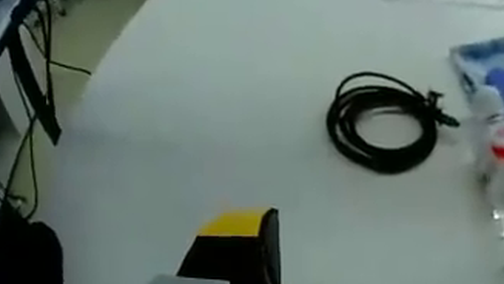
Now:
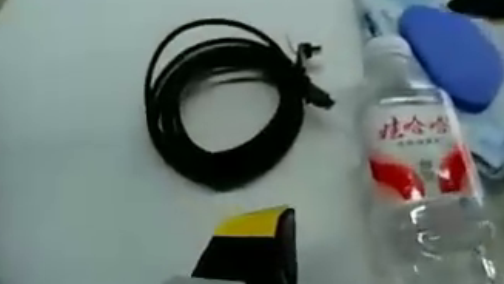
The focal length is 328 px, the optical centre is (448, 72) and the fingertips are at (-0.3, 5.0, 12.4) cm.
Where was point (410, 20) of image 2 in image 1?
[494, 78]
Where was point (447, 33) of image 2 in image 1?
out of view
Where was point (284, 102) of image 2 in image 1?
[424, 124]
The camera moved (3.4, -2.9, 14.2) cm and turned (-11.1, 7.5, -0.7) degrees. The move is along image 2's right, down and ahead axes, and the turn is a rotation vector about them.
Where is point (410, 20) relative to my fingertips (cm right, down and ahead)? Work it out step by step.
Match in image 1: (494, 78)
Lens distortion: small
With the camera's turn undone = (494, 78) rotated by (11.1, -7.5, 0.7) degrees = (451, 14)
Shift in x = 451 - 410 = 41 px
Pixels from centre = 451 - 448 = 3 px
Depth = (focal length * move right - pixels from centre * move ahead) / shift = (328 * 3.4 - 3 * 14.2) / 41 = (1115.2 - 42.6) / 41 = 1072.6 / 41 = 26.2 cm
Right of the camera = (x - centre x) * depth / focal length = (410 - 448) * 26.2 / 328 = -3.0 cm
Down from the camera = (y - centre y) * depth / focal length = (20 - 72) * 26.2 / 328 = -4.2 cm
From the fingertips = (right, down, depth) - fingertips = (-3.0, -4.2, 26.2) - (-0.3, 5.0, 12.4) = (-2.7, -9.2, 13.8) cm
Would closing now pinch that exact spot? no
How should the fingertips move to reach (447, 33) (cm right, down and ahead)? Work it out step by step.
Match in image 1: out of view, so can't triangulate
Depth by eye ≈ 27.2 cm
Right of the camera = (x - centre x) * depth / focal length = (447 - 448) * 27.2 / 328 = -0.1 cm
Down from the camera = (y - centre y) * depth / focal length = (33 - 72) * 27.2 / 328 = -3.2 cm
From the fingertips = (right, down, depth) - fingertips = (-0.1, -3.2, 27.2) - (-0.3, 5.0, 12.4) = (0.2, -8.2, 14.8) cm
Would closing now pinch that exact spot? no
